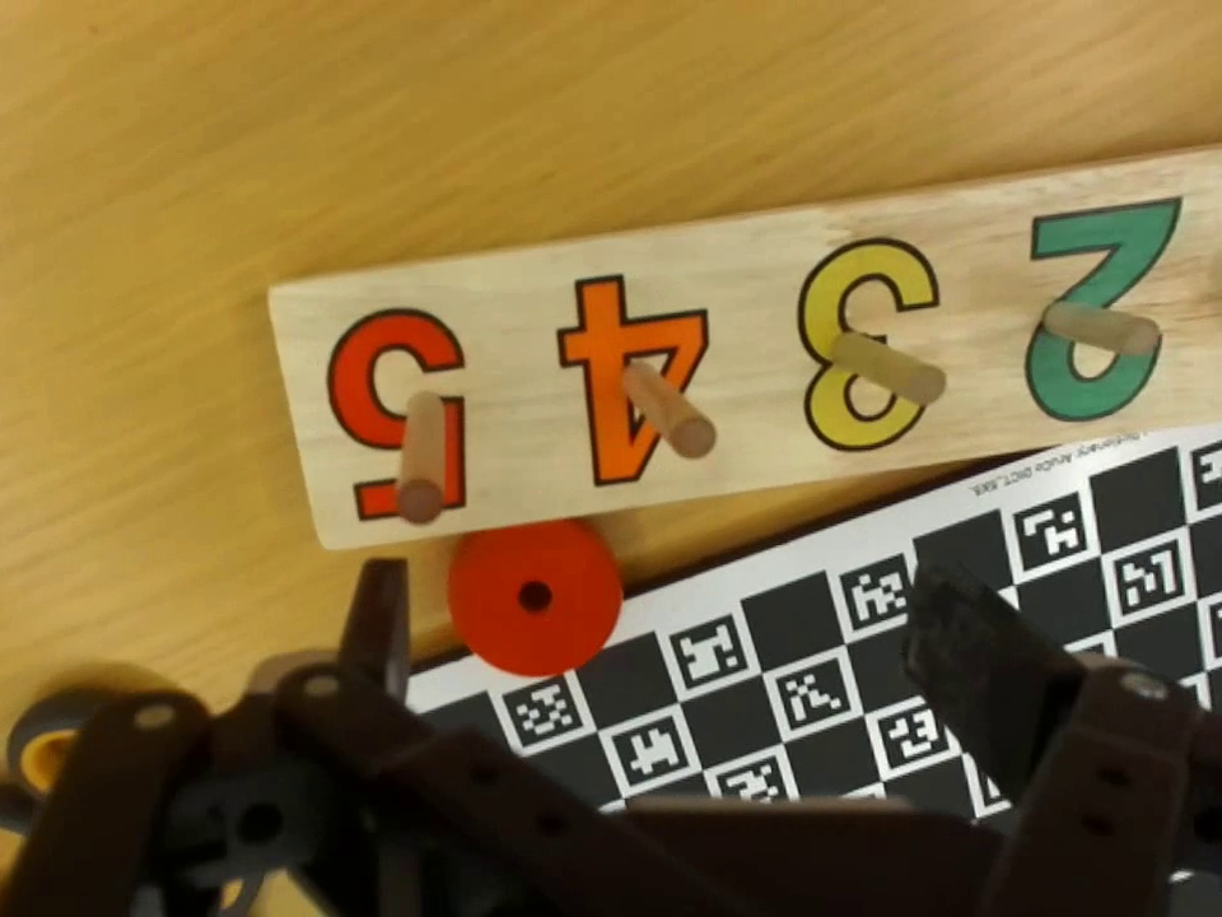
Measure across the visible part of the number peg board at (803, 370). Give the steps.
Real span: about 5.4 cm
Endpoints: (780, 211), (819, 481)
Span in pixels = sqrt((819 - 780)^2 + (481 - 211)^2) = 273 px
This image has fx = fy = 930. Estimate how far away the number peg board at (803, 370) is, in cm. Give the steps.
Distance from the camera = focal length * real span / span in pixels = 930 * 5.4 / 273 = 18.4 cm
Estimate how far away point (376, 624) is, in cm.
13.2
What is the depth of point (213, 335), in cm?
18.2
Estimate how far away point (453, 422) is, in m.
0.179
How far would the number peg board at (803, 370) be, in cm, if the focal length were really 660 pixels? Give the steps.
Distance from the camera = focal length * real span / span in pixels = 660 * 5.4 / 273 = 13.1 cm
